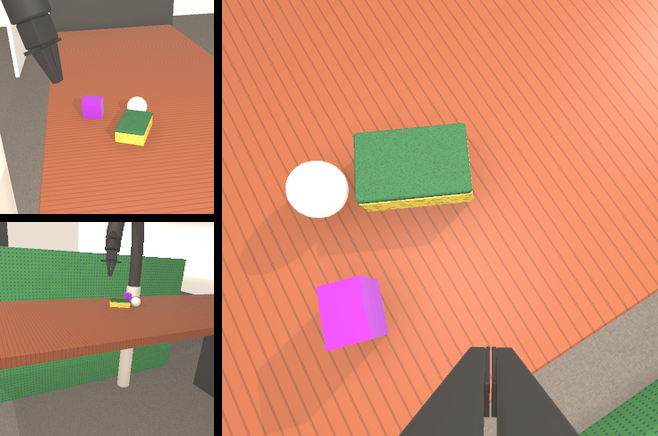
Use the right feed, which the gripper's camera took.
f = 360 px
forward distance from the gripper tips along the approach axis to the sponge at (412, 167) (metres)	0.120
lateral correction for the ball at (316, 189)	left
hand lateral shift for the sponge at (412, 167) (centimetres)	left: 5.9
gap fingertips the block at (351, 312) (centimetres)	11.5
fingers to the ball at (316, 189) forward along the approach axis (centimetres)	10.1
